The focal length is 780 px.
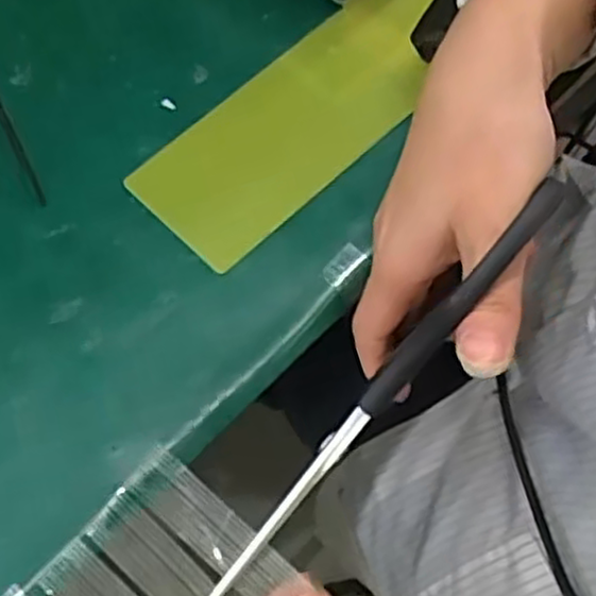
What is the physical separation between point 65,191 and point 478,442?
266mm

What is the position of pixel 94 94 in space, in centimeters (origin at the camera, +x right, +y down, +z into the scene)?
(-9.8, -9.8, 36.4)

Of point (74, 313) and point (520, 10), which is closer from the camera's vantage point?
point (520, 10)

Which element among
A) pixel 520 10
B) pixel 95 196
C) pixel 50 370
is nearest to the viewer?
pixel 520 10

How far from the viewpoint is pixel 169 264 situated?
12.92 inches

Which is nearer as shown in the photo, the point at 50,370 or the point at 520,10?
the point at 520,10

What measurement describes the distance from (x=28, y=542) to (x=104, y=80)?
21.4 cm

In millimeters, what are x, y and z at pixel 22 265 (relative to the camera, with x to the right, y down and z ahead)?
(-118, -14, 325)

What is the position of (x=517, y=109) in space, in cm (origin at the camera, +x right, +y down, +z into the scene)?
(6.9, -6.0, 25.8)

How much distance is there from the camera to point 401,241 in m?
0.276

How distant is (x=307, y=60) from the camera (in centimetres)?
37.4

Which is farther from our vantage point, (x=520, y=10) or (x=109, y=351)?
(x=109, y=351)

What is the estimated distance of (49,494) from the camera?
28.5 cm

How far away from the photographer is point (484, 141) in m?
0.260

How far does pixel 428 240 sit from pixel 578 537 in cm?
16.3

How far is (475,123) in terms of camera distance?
0.262 m

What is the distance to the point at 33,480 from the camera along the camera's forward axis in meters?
0.287

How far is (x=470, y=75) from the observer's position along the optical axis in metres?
0.267

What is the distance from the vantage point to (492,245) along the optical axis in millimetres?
254

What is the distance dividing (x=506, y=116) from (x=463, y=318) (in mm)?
66

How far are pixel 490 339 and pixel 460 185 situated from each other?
0.051 m

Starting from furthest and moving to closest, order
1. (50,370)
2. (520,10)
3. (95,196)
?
(95,196), (50,370), (520,10)

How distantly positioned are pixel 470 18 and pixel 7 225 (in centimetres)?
20.4
